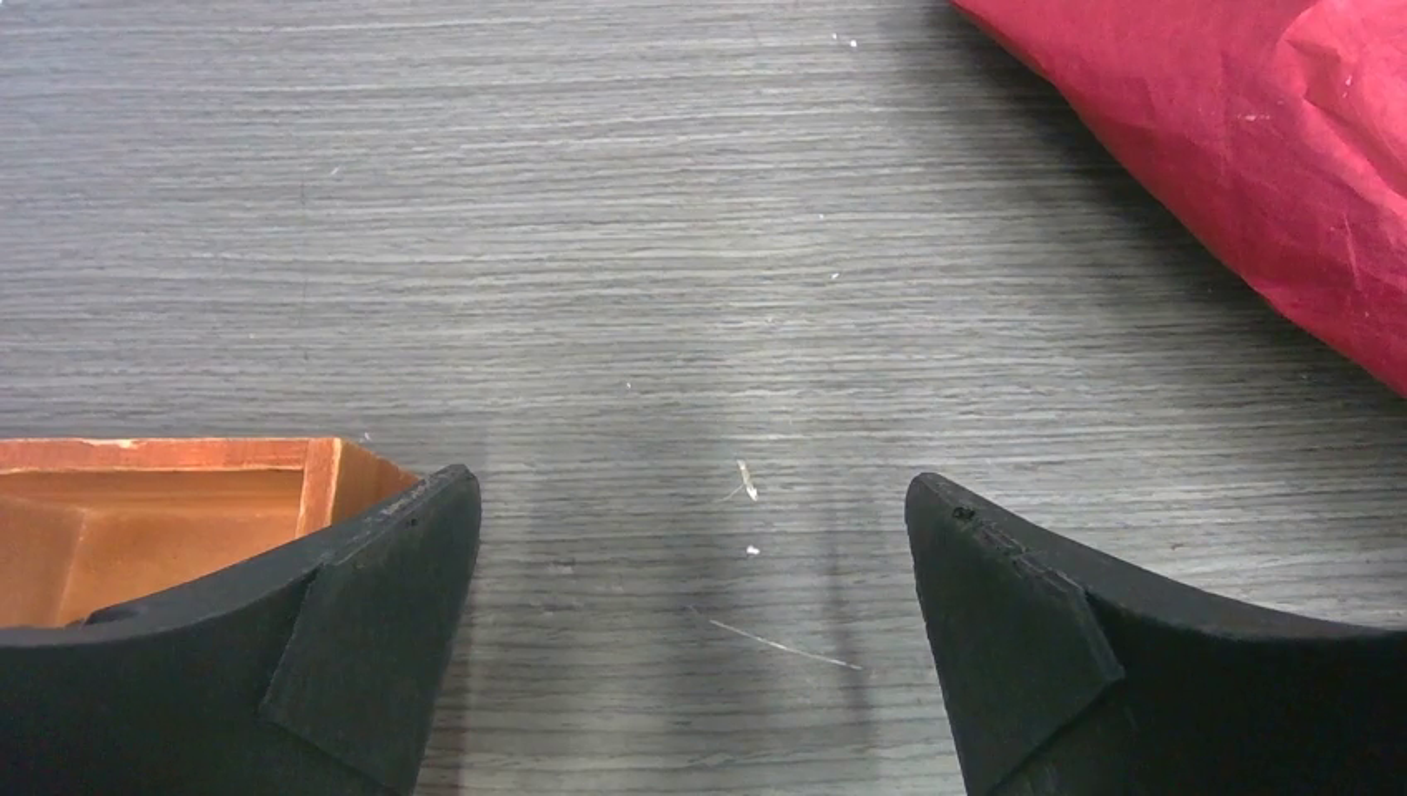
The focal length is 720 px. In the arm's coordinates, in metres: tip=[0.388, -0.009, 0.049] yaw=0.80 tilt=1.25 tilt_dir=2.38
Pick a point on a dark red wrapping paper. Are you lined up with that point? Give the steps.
Dark red wrapping paper: pixel (1238, 95)
Spot straight below the gripper: (695, 521)
Gap right in the image ≈ 0.111 m
Gap up in the image ≈ 0.073 m
Image right, in the arm's axes = (cos(yaw), sin(yaw)) = (cos(0.80), sin(0.80)) = (0.697, 0.717)
Image up, in the arm's axes = (-sin(yaw), cos(yaw)) = (-0.717, 0.697)
Move = gap right × image right + gap up × image up = 0.111 × (0.697, 0.717) + 0.073 × (-0.717, 0.697) = (0.025, 0.130) m
Target = tip + move = (0.388, -0.009) + (0.025, 0.130) = (0.413, 0.121) m
Length of the move = √(0.025² + 0.130²) = 0.132 m
Lined up (within 0.02 m)? 0.132 ≥ 0.02, so no
